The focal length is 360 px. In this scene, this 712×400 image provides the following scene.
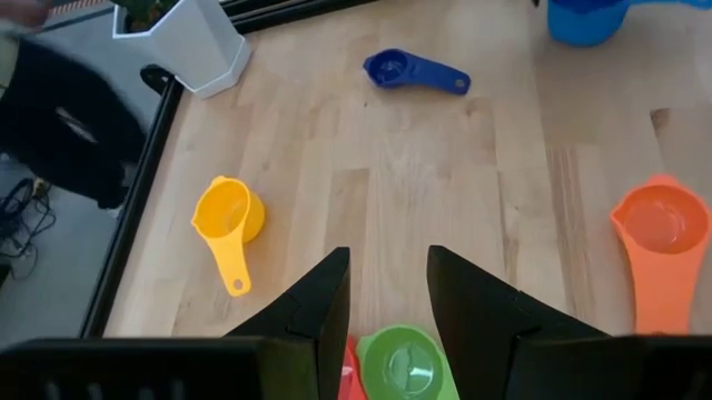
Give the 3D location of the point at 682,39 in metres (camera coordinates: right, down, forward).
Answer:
(0.331, -0.168, 0.366)

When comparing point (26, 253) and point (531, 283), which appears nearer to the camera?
point (531, 283)

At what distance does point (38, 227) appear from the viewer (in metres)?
2.208

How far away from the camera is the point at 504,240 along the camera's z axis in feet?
1.140

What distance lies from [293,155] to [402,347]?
27.8cm

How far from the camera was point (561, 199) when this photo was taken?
1.131 feet

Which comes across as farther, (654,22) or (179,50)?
(179,50)

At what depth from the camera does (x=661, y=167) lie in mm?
326

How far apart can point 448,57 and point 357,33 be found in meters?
0.150

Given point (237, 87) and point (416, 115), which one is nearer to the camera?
point (416, 115)

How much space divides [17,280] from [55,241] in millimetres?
297

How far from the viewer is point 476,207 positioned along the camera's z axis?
1.211 feet

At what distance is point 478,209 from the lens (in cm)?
36.7

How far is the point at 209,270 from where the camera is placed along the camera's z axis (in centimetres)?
44.8

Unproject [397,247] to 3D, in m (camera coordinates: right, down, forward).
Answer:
(0.041, 0.046, 0.380)

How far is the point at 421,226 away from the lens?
0.381 m

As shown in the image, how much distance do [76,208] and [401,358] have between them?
255.1cm

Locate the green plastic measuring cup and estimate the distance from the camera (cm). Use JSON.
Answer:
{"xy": [406, 361], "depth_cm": 31.5}
